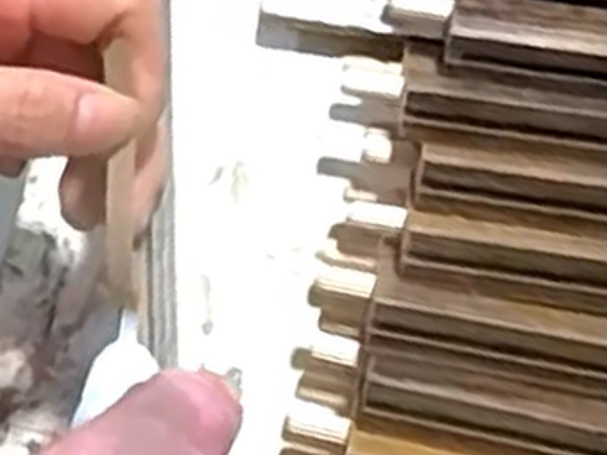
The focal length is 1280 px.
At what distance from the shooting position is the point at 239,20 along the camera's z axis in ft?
1.419

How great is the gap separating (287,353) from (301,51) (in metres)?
0.105

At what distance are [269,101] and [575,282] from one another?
0.128 meters

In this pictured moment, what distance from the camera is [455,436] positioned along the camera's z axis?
327 mm

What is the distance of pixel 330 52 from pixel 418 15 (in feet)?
0.107

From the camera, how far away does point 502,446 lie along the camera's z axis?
1.069 ft

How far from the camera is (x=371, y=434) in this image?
32.8cm

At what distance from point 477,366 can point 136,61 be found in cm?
11.8

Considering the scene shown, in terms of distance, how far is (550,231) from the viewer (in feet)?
1.171

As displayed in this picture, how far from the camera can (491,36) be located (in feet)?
1.216

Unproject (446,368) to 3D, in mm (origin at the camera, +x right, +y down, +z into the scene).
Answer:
(37, 37, 337)

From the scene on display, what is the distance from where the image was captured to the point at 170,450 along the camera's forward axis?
0.227 meters

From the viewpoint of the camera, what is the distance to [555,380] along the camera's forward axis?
1.100 ft

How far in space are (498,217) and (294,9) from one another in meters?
0.115

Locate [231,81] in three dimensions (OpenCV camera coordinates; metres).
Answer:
(-0.024, -0.049, 0.428)

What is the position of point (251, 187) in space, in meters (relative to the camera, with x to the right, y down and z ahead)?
(-0.017, -0.013, 0.413)

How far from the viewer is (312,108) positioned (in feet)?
1.389

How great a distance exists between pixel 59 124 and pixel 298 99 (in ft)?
0.484
